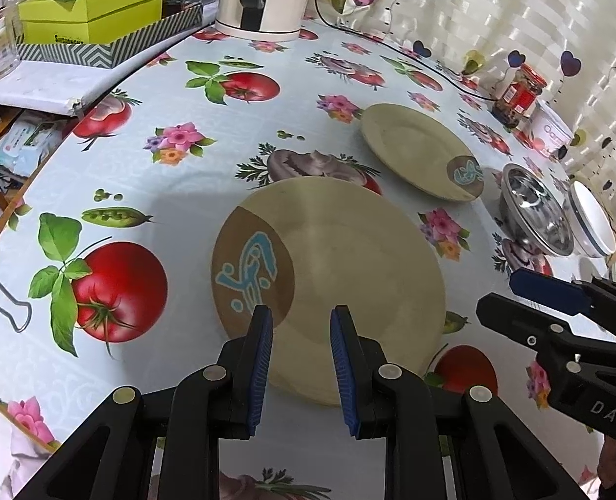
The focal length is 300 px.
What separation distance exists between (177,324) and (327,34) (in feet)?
1.82

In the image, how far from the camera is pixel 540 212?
29.3cm

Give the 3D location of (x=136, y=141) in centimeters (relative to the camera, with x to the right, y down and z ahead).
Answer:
(-14.6, -9.2, 21.6)

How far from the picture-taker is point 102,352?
13.5 cm

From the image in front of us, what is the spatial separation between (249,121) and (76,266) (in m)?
0.20

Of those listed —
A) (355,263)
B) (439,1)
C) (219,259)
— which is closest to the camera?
(219,259)

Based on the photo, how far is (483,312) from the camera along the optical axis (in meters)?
0.14

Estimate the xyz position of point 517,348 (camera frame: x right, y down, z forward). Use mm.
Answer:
(185, 88, 207)

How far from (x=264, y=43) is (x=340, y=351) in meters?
0.44

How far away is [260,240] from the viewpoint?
0.18m

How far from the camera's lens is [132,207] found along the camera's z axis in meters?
0.19

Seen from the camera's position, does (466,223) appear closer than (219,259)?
No

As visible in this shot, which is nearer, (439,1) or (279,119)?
(279,119)

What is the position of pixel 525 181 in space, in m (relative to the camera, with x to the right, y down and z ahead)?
(0.265, -0.080, 0.289)

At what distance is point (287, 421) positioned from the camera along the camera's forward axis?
0.475ft

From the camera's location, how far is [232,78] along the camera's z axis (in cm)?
29.3

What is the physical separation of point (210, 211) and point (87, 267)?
9.5 cm

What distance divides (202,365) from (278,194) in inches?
4.57

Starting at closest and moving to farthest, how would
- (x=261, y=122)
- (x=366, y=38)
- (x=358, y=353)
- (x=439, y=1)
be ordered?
(x=358, y=353) → (x=261, y=122) → (x=439, y=1) → (x=366, y=38)

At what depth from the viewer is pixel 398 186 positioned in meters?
0.26

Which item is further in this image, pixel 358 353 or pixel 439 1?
pixel 439 1

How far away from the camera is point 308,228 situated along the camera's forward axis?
0.21 meters

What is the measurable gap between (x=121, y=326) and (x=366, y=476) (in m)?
0.17
